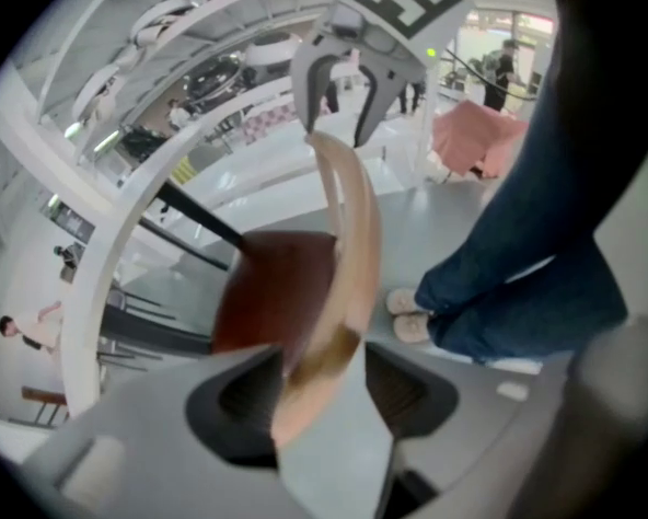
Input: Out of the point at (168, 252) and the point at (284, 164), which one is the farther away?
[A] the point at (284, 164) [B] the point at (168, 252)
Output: B
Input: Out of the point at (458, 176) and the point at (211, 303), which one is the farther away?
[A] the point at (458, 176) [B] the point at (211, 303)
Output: A
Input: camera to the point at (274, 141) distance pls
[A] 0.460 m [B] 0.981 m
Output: B
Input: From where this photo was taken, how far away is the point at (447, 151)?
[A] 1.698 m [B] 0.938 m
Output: B
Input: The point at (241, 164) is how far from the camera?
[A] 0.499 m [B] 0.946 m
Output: B
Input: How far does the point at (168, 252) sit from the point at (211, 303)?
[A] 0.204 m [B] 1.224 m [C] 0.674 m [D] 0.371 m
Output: C
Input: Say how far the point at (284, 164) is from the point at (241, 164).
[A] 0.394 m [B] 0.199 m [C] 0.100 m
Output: A
